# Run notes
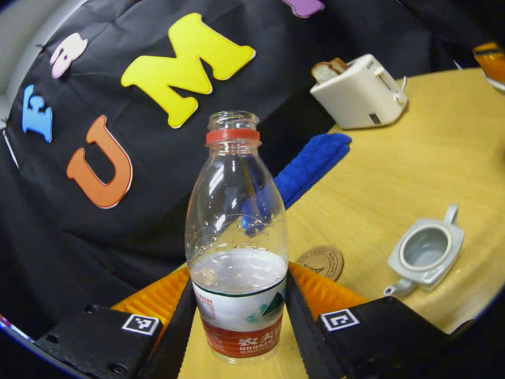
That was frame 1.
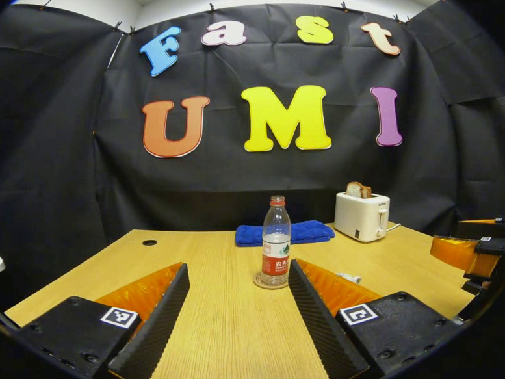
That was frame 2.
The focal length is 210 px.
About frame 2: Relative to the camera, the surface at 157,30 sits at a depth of 68.7 centimetres.
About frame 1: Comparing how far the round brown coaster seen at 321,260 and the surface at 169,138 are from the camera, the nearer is the round brown coaster seen at 321,260.
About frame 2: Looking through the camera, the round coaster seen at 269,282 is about 40.0 centimetres away.
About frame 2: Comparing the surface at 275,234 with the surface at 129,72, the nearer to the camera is the surface at 275,234.
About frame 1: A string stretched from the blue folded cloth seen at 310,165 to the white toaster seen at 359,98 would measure 23.2 centimetres.
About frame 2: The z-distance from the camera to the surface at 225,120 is 74.7 centimetres.
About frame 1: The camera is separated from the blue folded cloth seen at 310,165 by 51.3 centimetres.
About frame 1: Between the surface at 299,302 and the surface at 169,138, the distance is 55.8 centimetres.
